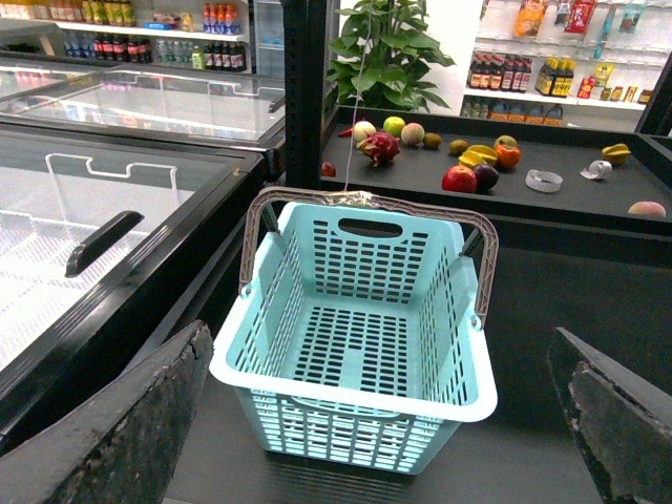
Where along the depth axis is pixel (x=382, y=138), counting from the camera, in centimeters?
~136.8 centimeters
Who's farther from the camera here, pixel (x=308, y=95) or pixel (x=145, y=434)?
pixel (x=308, y=95)
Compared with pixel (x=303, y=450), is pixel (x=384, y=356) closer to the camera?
no
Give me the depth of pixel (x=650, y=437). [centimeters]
~7.1 centimeters
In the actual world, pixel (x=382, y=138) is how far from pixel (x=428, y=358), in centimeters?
~91.8 centimeters
